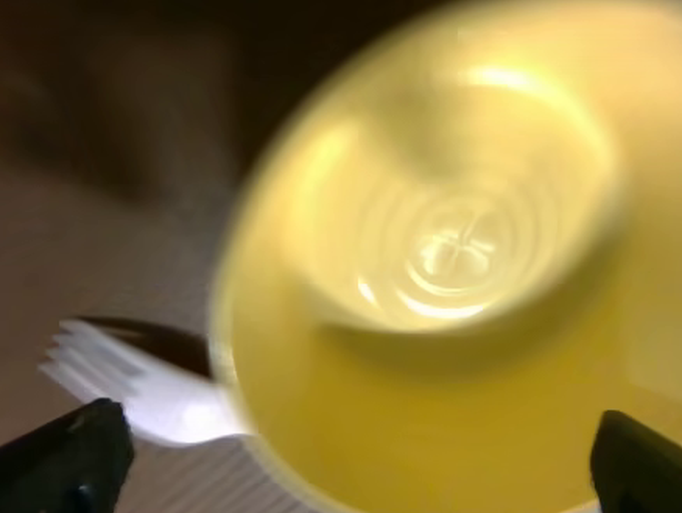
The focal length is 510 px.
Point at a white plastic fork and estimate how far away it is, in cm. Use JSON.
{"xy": [176, 407], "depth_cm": 14.3}
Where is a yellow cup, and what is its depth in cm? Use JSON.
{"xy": [422, 428], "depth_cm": 13.9}
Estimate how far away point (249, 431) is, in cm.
10.2
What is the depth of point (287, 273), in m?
0.125
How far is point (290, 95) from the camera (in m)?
0.120
